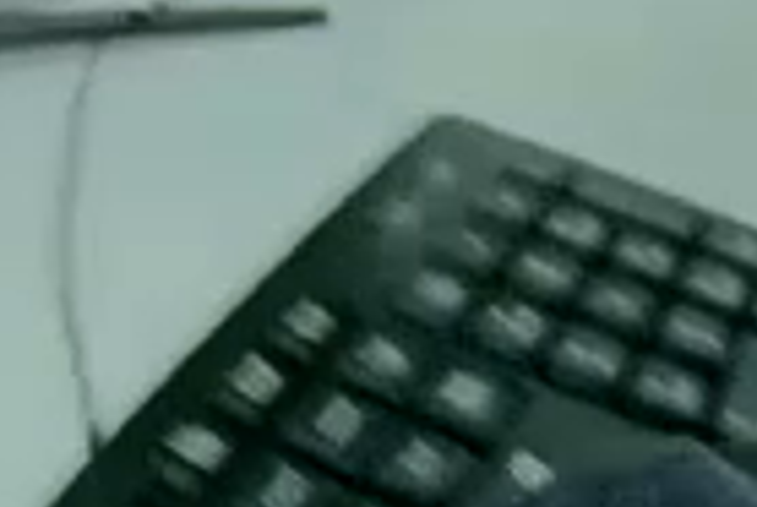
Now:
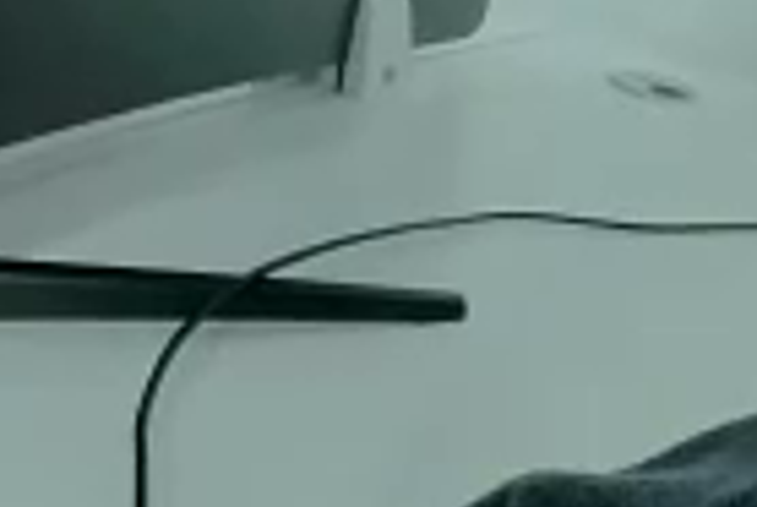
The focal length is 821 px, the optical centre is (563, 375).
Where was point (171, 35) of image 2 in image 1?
out of view
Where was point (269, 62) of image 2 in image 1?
out of view
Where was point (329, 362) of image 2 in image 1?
[226, 51]
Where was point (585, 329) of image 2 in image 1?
[434, 20]
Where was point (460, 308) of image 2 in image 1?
[322, 16]
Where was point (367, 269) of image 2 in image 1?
out of view
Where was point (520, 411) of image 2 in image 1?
[358, 72]
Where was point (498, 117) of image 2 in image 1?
out of view
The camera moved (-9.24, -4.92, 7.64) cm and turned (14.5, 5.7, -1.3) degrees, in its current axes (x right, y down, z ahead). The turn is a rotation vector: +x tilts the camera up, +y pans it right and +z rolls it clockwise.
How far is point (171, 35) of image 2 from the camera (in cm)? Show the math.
In image 1: out of view, so can't triangulate
Depth by eye ≈ 31.5 cm
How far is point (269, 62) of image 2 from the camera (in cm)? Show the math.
In image 1: out of view, so can't triangulate
Depth by eye ≈ 37.5 cm
